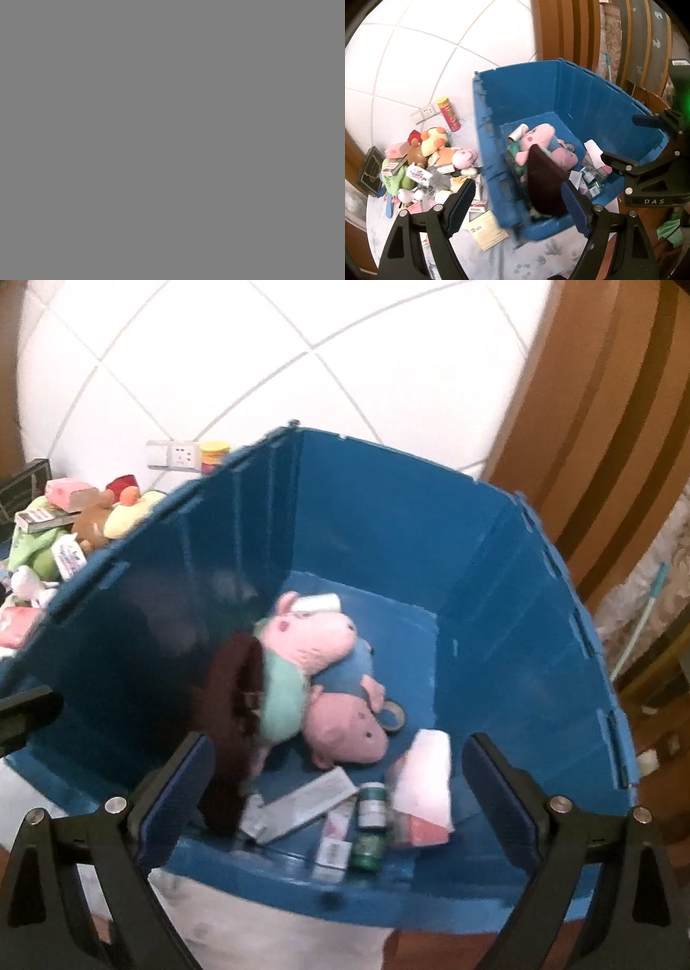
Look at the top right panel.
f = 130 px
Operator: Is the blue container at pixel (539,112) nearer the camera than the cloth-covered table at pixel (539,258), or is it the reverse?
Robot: The nearer one is the cloth-covered table.
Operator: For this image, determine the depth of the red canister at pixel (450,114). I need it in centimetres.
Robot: I'd say 62.2 centimetres.
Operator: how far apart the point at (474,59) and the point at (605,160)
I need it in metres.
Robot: Looks like 0.745 metres.
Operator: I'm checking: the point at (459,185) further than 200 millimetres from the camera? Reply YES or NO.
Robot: YES
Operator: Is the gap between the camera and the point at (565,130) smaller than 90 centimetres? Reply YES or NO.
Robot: YES
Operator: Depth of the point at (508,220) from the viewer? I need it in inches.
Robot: Its depth is about 4.5 inches.
